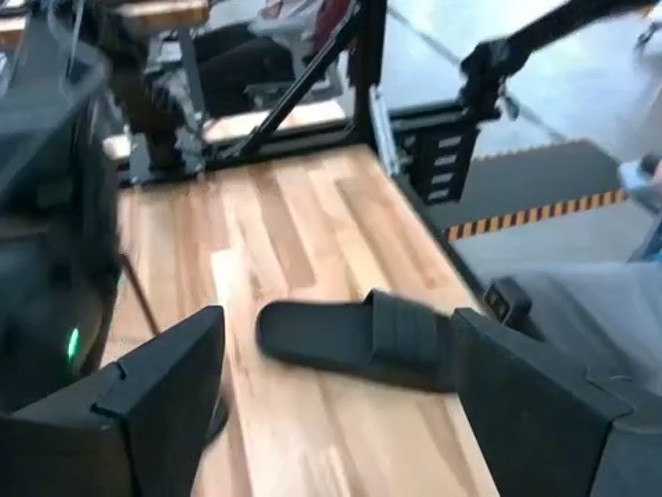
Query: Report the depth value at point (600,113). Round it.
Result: roughly 114 in
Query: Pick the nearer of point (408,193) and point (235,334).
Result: point (235,334)
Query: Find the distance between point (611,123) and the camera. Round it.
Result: roughly 111 in
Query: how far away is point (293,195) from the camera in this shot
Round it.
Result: roughly 30 in
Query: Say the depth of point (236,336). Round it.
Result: roughly 22 in
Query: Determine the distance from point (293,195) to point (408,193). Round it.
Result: roughly 8 in
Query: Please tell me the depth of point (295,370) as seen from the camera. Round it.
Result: roughly 20 in
